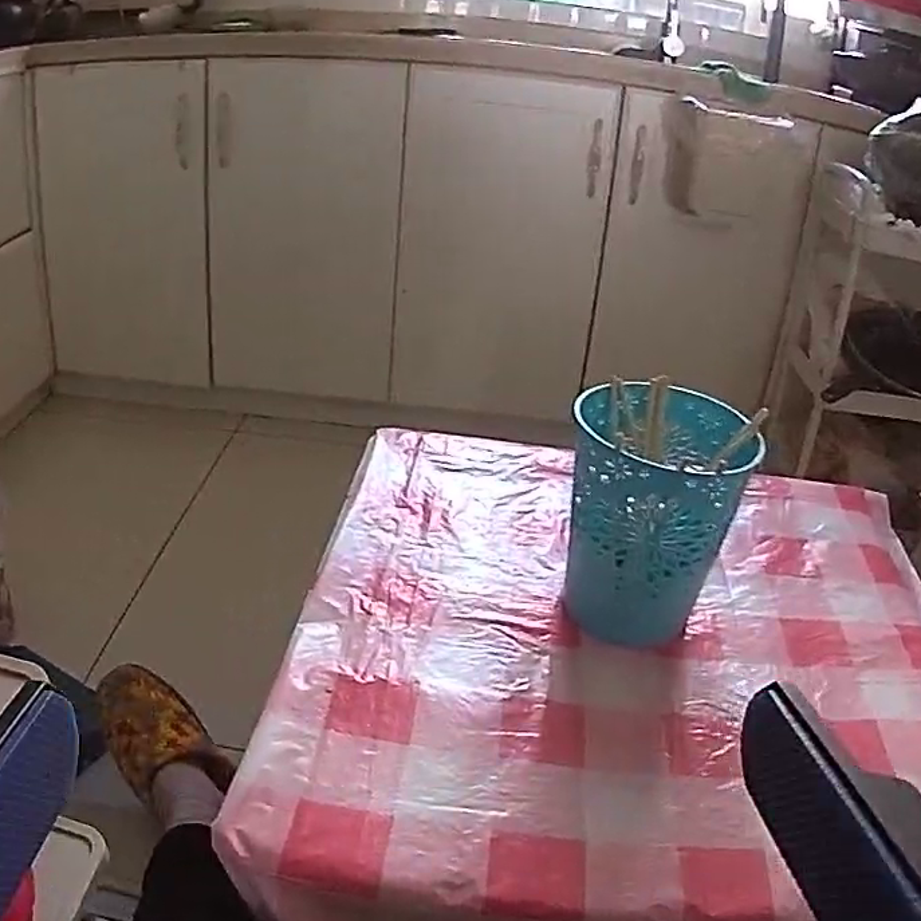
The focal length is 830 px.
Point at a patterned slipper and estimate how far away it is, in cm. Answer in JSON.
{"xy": [153, 725], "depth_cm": 86.8}
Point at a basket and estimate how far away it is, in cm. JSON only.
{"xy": [645, 538], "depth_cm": 52.6}
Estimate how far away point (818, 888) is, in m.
0.082
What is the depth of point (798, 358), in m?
1.371
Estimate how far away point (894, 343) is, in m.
1.292
